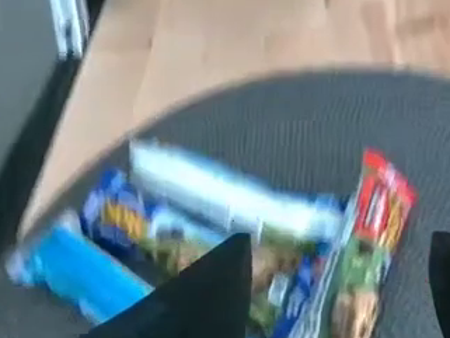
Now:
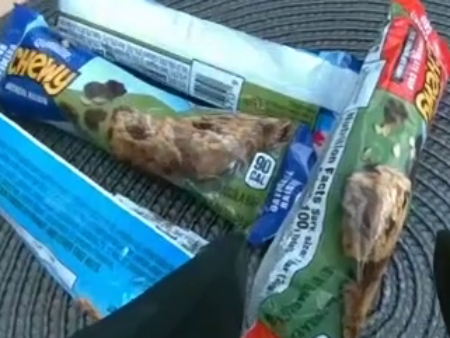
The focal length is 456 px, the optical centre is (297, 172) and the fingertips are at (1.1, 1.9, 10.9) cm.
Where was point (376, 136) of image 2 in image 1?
[353, 267]
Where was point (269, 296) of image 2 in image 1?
out of view
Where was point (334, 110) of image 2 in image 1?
[326, 243]
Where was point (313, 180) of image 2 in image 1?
[313, 297]
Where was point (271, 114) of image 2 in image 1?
[283, 248]
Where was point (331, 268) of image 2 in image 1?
out of view
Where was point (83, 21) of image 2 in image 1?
[150, 177]
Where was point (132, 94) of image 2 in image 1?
[188, 233]
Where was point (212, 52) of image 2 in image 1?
[241, 201]
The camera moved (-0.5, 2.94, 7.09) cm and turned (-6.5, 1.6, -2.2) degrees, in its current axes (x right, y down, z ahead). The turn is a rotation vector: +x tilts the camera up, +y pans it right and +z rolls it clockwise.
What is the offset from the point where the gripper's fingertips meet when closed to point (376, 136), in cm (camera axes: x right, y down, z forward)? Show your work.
In image 1: (353, 267)
Lens distortion: small
Without the rotation = (353, 267) rotated by (6.5, -1.6, 2.2) degrees = (337, 216)
Shift in y = 216 - 136 = 80 px
Pixels from centre = 216 - 172 = 44 px
Depth = (focal length · move down - pixels from centre · move ahead) / shift = (456 · 2.94 - 44 · 7.09) / 80 = (1340.64 - 311.96) / 80 = 1028.68 / 80 = 12.9 cm
Right of the camera = (x - centre x) · depth / focal length = (376 - 297) · 12.9 / 456 = 2.2 cm
Down from the camera = (y - centre y) · depth / focal length = (136 - 172) · 12.9 / 456 = -1.0 cm
From the fingertips = (right, down, depth) - fingertips = (2.2, -1.0, 12.9) - (1.1, 1.9, 10.9) = (1.1, -2.9, 2.0) cm
Between the fingers? no
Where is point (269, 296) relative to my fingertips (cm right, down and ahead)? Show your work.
In image 1: out of view, so can't triangulate
Depth ≈ 11.1 cm
Right of the camera = (x - centre x) · depth / focal length = (269 - 297) · 11.1 / 456 = -0.7 cm
Down from the camera = (y - centre y) · depth / focal length = (296 - 172) · 11.1 / 456 = 3.0 cm
From the fingertips = (right, down, depth) - fingertips = (-0.7, 3.0, 11.1) - (1.1, 1.9, 10.9) = (-1.8, 1.1, 0.2) cm
Between the fingers? maybe
